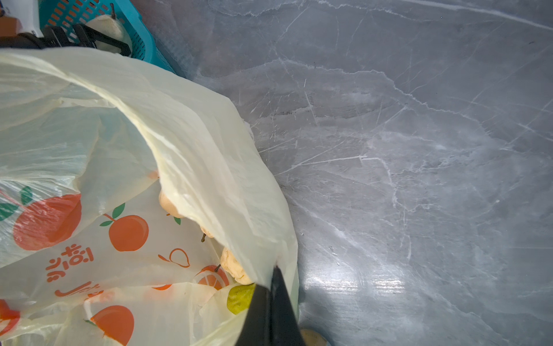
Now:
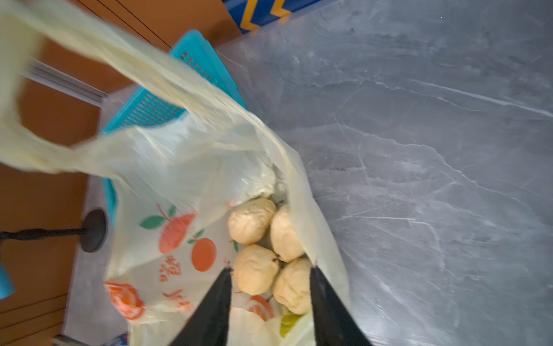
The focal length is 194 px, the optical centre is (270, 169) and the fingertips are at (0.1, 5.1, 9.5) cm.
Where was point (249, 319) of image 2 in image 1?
[199, 292]
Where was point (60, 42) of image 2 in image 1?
out of view
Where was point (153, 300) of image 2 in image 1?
[36, 305]
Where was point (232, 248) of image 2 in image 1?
[172, 221]
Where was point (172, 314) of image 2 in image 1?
[73, 311]
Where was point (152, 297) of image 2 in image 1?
[35, 302]
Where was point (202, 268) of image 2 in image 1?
[130, 248]
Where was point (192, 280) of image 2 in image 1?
[113, 263]
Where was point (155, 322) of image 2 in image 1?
[38, 330]
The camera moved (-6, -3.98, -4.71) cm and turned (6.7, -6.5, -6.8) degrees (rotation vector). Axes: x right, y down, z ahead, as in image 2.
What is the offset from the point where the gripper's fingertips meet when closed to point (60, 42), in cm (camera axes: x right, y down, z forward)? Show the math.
Same point in image 1: out of view, so can't triangulate
Depth by eye ≈ 10.0 cm
Right of the camera ≈ -10.9 cm
Down from the camera ≈ -6.1 cm
Offset = (right, down, depth) - fingertips = (-10.9, -6.1, 10.0) - (0.1, 5.1, 9.5) = (-11.0, -11.2, 0.5) cm
Between the fingers? no
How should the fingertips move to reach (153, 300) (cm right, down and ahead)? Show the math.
Same point in image 1: (36, 305)
Lens distortion: small
Corrected for the turn = (36, 305) rotated by (-6.7, 6.5, 6.8) degrees = (54, 294)
Parallax in x = 54 - 153 = -99 px
Pixels from centre = 54 - 270 = -216 px
Depth = (focal length * move right - pixels from centre * move ahead) / parallax = (194 * (-6) - (-216) * (-4.71)) / (-99) = (-1164 - 1017.36) / (-99) = -2181.36 / (-99) = 22.0 cm
Right of the camera ≈ -13.3 cm
Down from the camera ≈ 13.9 cm
Offset = (right, down, depth) - fingertips = (-13.3, 13.9, 22.0) - (0.1, 5.1, 9.5) = (-13.4, 8.8, 12.5) cm
Between the fingers? no
